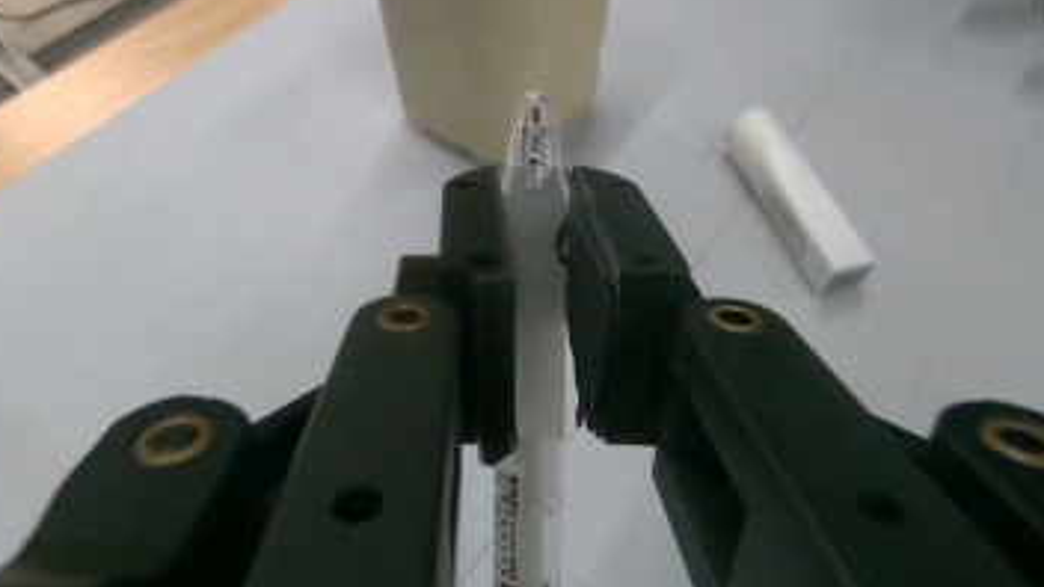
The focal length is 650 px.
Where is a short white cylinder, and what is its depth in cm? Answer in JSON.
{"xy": [799, 197], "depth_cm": 26.5}
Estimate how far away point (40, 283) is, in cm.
28.5
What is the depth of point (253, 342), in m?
0.263
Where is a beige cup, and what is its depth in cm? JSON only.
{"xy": [493, 19], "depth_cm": 23.7}
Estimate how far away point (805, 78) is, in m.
0.337
